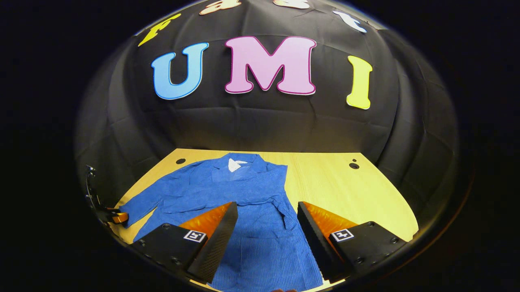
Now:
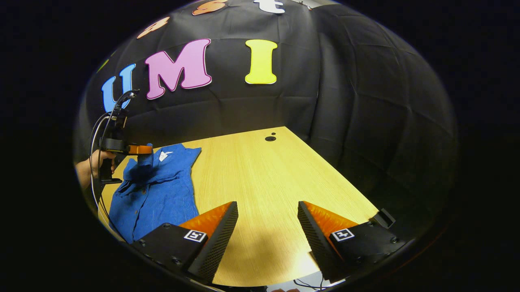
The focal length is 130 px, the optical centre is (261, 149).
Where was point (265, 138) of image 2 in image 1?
[349, 165]
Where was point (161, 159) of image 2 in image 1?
[231, 170]
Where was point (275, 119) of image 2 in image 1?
[355, 145]
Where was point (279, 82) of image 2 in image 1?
[371, 109]
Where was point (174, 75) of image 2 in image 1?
[270, 71]
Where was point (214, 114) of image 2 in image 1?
[305, 129]
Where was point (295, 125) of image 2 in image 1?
[368, 153]
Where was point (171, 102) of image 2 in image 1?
[258, 104]
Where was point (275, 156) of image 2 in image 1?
[366, 187]
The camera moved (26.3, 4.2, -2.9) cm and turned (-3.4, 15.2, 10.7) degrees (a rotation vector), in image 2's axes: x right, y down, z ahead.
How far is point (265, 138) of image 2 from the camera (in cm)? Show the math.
In image 1: (349, 165)
Lens distortion: too large to triangulate
Depth by eye: about 63.8 cm
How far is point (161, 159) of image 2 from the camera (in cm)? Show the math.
In image 1: (231, 170)
Lens distortion: too large to triangulate
Depth by eye: about 50.2 cm
